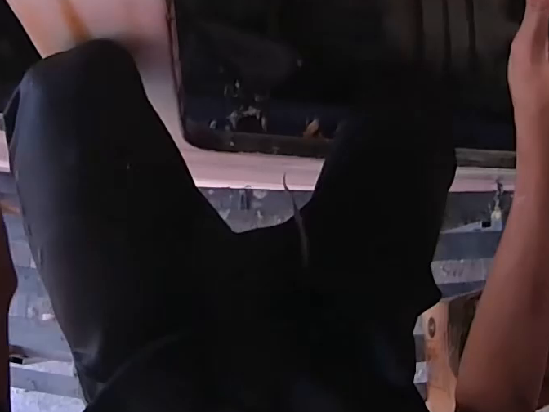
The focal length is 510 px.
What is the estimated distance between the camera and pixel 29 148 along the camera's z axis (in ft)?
1.283

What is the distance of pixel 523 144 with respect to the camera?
0.348 m

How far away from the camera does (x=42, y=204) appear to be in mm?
394

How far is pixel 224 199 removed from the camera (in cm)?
88.2

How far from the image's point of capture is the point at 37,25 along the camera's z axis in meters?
0.382

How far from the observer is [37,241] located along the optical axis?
1.336ft

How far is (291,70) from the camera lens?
0.852 m

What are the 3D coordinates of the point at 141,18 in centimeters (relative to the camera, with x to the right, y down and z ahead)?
(-10.3, -14.7, 36.8)

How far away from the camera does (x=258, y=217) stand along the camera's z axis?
0.875m

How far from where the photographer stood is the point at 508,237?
15.01 inches
